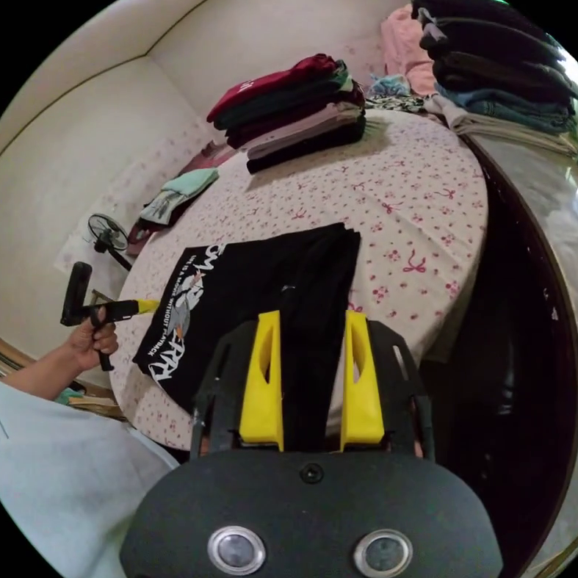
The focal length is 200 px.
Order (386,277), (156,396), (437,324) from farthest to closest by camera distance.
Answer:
(156,396)
(386,277)
(437,324)

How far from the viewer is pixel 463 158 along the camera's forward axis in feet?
0.796

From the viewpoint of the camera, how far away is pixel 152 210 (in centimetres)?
74.1

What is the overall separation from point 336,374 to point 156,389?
313mm

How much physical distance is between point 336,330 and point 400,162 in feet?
1.097

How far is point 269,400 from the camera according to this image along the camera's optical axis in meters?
0.066

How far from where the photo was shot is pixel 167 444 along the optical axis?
0.713 ft

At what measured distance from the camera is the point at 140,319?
17.93 inches

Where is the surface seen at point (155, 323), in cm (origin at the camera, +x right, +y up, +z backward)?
(-25.1, -5.7, -33.6)

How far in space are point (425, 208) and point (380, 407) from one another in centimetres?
26.7

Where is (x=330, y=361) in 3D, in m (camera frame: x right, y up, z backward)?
(0.038, -0.067, -0.178)

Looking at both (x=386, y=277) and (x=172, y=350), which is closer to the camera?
(x=386, y=277)

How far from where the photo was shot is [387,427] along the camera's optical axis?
0.052 metres

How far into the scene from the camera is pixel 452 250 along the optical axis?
17.6 cm

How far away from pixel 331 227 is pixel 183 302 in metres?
0.253

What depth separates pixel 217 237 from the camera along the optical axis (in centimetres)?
44.9

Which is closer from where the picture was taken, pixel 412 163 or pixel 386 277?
pixel 386 277

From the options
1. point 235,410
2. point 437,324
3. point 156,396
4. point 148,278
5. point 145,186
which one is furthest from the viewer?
point 145,186

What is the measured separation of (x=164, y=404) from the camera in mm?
260

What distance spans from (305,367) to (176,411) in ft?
0.713

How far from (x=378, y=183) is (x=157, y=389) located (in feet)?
1.651

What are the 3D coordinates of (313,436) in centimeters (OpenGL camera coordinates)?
(1.9, -12.6, -14.6)

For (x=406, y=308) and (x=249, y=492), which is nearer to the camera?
(x=249, y=492)
